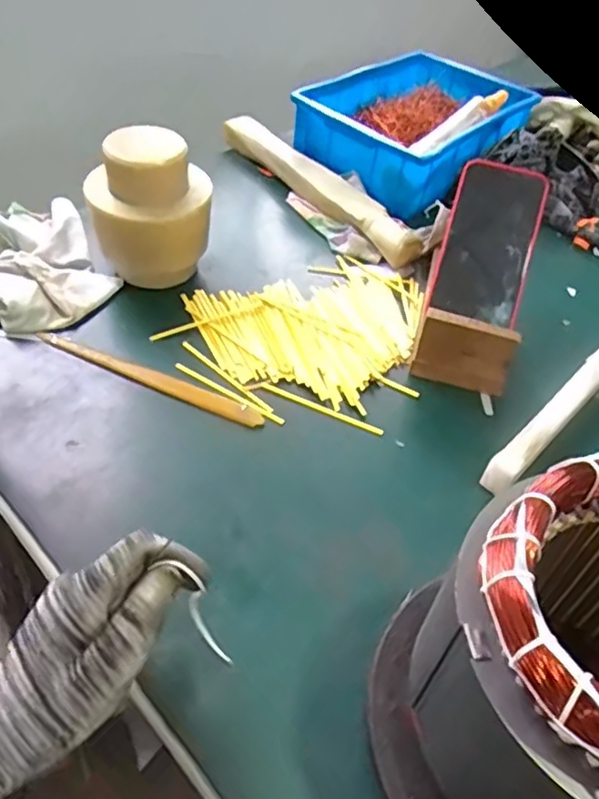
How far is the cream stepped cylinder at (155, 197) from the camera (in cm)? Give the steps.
Opposite edges: (147, 125), (147, 289)
True span parallel to the image plane ≈ 15.1 cm
Span in pixels = 289 − 125 = 164 px
Focal length ≈ 620 px
Distance = focal length × true span ÷ span in pixels = 620 × 15.1 ÷ 164 = 57.1 cm
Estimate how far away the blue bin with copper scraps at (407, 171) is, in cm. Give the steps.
Opposite edges: (293, 91), (446, 194)
True span parallel to the image plane ≈ 23.9 cm
Span in pixels = √((446 − 293)² + (194 − 91)²) = 184 px
Distance = focal length × true span ÷ span in pixels = 620 × 23.9 ÷ 184 = 80.5 cm
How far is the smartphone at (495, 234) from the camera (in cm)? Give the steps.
Opposite edges: (508, 165), (468, 317)
True span parallel to the image plane ≈ 14.7 cm
Span in pixels = √((508 − 468)² + (317 − 165)²) = 157 px
Distance = focal length × true span ÷ span in pixels = 620 × 14.7 ÷ 157 = 58.1 cm
